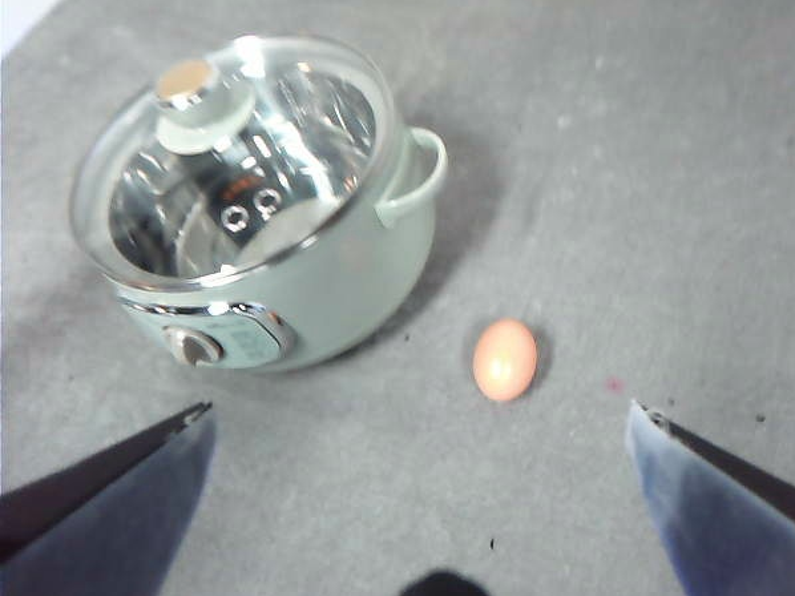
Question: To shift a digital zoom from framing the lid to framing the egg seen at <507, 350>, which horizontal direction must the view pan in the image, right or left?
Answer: right

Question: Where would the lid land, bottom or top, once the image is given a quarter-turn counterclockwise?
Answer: bottom

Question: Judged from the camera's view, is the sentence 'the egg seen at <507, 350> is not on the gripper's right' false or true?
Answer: false

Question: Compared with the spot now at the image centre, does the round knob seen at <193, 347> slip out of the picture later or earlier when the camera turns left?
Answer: later

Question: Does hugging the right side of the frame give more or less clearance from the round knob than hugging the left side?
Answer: more

